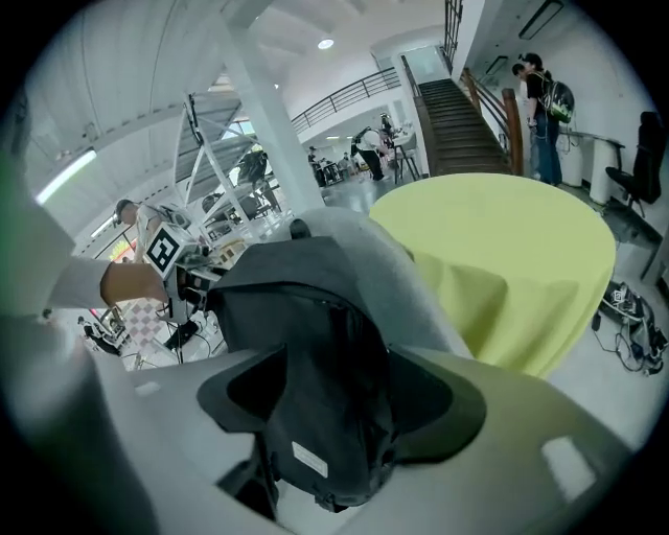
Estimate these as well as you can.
further back: point <439, 213> or point <290, 172> = Point <290, 172>
point <336, 218> depth (from camera) = 208 mm
point <234, 162> depth estimate = 1537 mm
camera proximity point <401, 175> vs point <248, 166> = Point <248, 166>
point <470, 213> depth value = 240 mm
